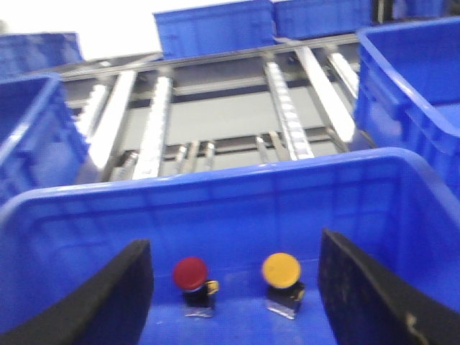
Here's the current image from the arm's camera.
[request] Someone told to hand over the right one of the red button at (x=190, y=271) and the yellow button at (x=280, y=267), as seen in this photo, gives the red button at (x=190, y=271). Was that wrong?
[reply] yes
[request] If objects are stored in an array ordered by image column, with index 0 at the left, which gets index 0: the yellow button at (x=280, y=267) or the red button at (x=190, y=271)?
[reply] the red button
